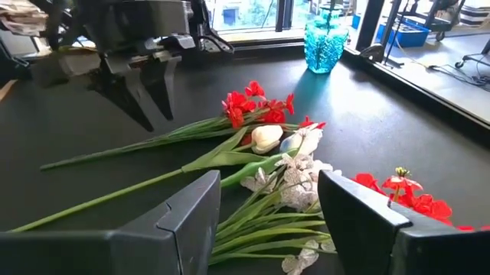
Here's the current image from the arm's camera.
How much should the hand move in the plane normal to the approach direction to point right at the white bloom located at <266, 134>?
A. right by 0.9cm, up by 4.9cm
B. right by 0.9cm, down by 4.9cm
B
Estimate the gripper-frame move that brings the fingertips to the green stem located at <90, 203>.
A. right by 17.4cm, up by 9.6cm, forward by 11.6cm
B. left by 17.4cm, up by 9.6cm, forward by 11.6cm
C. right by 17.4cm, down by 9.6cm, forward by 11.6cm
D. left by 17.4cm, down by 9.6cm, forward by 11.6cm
D
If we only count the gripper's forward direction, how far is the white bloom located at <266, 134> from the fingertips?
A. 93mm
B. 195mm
B
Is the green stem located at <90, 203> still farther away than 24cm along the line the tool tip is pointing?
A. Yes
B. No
B
